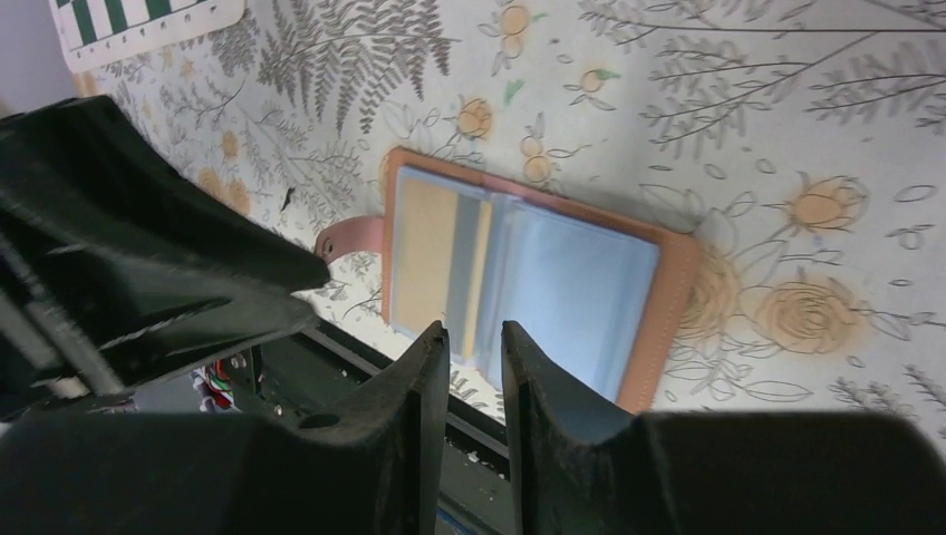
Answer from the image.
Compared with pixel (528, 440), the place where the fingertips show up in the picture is higher.
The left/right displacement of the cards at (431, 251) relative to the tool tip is 0.023 m to the left.
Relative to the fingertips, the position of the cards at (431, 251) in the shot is higher.
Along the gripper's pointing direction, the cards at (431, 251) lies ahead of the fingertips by 0.084 m.
